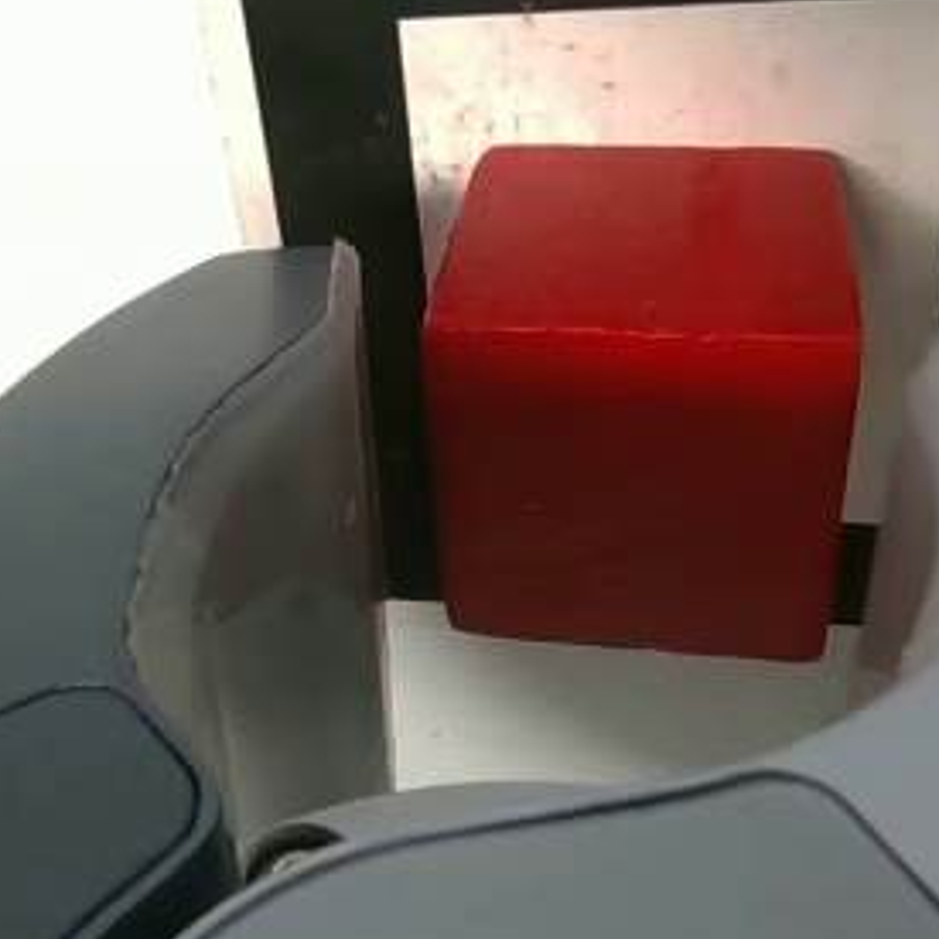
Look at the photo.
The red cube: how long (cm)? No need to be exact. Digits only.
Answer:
5
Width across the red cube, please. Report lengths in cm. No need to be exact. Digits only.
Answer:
4
